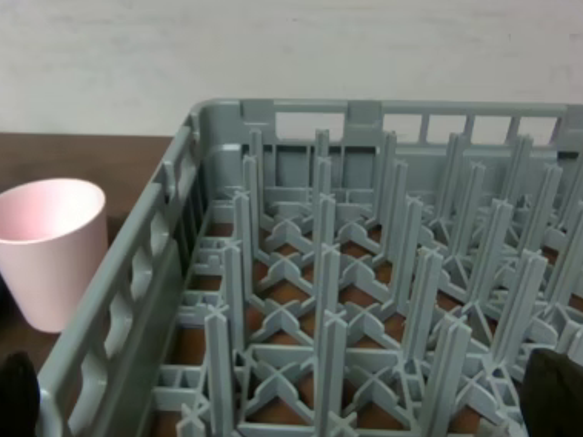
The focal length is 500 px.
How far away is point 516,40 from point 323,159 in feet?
0.93

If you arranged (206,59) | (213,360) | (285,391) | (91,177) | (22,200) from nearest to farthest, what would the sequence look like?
(213,360) → (285,391) → (22,200) → (91,177) → (206,59)

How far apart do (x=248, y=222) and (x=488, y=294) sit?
0.563ft

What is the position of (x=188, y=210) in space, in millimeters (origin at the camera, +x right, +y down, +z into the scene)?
(-77, -6, 368)

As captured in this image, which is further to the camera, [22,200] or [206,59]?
[206,59]

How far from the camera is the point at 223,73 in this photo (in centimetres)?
57.3

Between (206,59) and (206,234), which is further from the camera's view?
(206,59)

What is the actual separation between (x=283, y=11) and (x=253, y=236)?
11.06 inches

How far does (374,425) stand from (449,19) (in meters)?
0.43

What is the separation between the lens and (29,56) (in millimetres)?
574

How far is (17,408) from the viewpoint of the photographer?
0.09m

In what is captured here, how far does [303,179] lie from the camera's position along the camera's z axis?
0.45 meters

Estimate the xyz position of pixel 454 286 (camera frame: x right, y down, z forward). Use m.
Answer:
(0.115, 0.048, 0.360)

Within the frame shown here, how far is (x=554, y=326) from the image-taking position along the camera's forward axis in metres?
0.33

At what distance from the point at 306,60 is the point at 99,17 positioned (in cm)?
23.9

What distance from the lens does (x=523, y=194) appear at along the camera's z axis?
0.43m

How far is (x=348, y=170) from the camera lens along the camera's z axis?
0.45m

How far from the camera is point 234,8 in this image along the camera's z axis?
1.758ft

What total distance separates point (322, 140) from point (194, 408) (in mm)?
240

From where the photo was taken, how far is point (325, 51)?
555mm

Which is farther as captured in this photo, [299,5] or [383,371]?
[299,5]

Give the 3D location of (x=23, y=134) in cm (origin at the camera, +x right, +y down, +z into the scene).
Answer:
(-34.1, -10.7, 61.7)

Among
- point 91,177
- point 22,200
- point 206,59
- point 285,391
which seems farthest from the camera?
point 206,59
